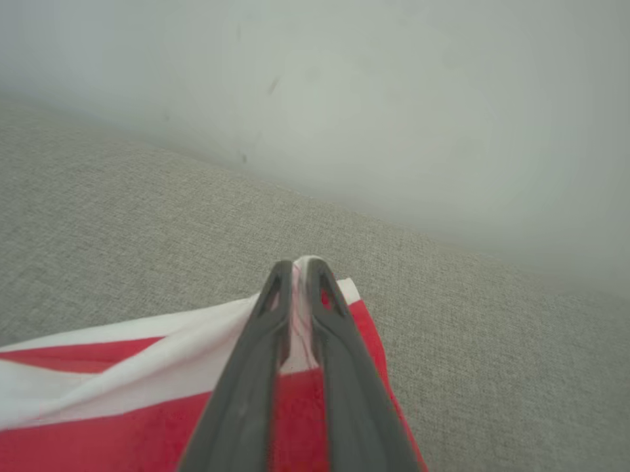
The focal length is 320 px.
In the comparison between point (199, 33) and point (185, 177), the closer to the camera is point (185, 177).
Going straight from point (443, 305) to point (100, 166) covers 207 mm.
Depth-wise, of point (108, 31) and point (443, 305), the nearer is point (443, 305).
From where the picture was taken, point (495, 369) is about 135 mm away.
The z-distance from the camera to point (453, 48) is 253 mm.
In this image, the depth of point (100, 166) is roughly 189 mm.
